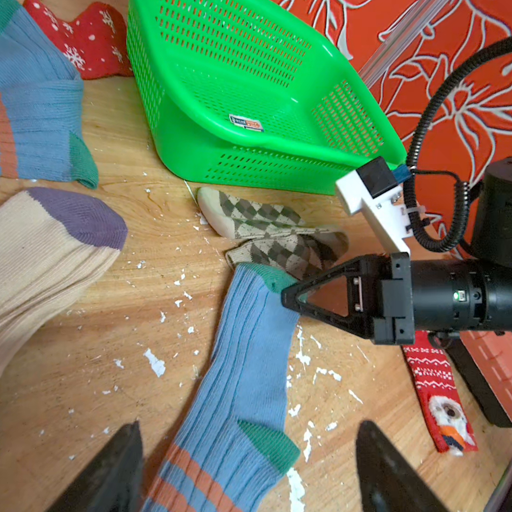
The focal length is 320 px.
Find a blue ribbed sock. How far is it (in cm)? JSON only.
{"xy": [231, 453], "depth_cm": 21.8}
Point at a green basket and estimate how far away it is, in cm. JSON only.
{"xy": [262, 110], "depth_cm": 48.3}
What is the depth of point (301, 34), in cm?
47.7
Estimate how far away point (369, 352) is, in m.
0.355
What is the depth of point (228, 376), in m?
0.247
